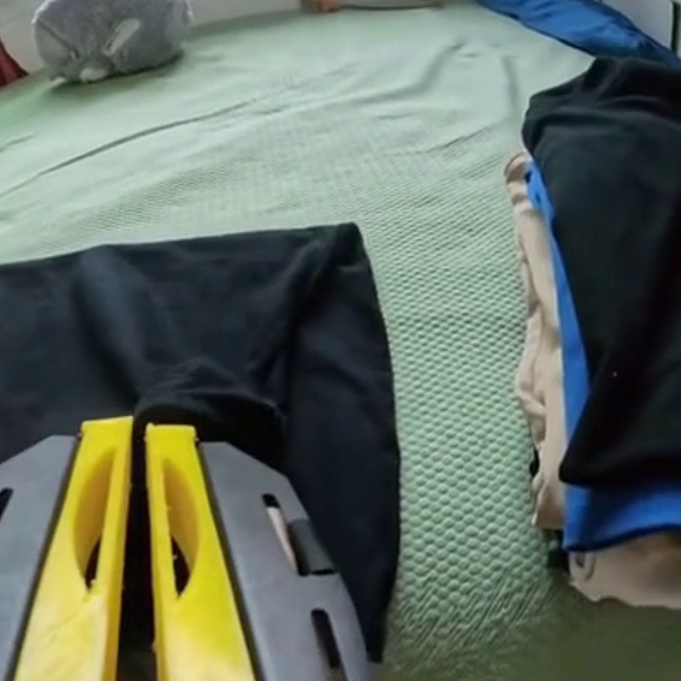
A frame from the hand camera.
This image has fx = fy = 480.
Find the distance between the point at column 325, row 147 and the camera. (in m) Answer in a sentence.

That's 0.590 metres.

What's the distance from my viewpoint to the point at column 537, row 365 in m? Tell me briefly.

About 0.297 metres from the camera.

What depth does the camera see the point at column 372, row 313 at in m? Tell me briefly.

Maybe 0.373 metres.

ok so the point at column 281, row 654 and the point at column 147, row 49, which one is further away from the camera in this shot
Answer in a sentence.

The farther one is the point at column 147, row 49.

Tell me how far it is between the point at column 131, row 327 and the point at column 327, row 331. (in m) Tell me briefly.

Straight line: 0.155 metres.

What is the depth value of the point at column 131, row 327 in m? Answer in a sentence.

Its depth is about 0.361 metres.

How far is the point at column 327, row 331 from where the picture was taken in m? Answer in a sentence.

The depth is 0.360 metres.

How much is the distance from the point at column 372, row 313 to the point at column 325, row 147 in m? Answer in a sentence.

I get 0.308 metres.

